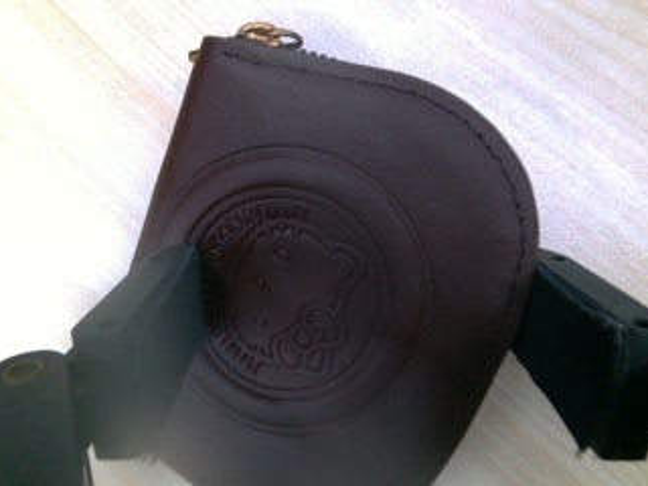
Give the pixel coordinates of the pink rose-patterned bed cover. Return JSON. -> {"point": null}
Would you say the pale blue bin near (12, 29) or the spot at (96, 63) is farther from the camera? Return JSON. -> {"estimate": null}
